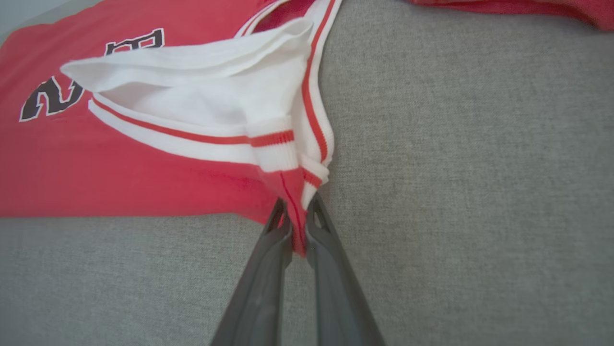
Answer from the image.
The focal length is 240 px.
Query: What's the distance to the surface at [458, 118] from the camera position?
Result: ~10.9 cm
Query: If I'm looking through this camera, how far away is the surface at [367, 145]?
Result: ~11.6 cm
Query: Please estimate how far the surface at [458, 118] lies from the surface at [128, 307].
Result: ~19.8 cm
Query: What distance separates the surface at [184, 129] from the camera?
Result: ~12.4 cm
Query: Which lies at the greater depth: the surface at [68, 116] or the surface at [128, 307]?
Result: the surface at [68, 116]
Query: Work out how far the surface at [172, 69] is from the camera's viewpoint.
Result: ~12.4 cm
